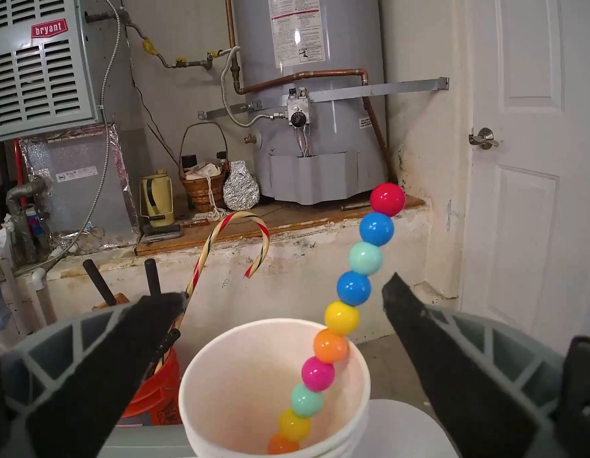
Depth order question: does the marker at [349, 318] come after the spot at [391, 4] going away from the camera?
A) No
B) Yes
A
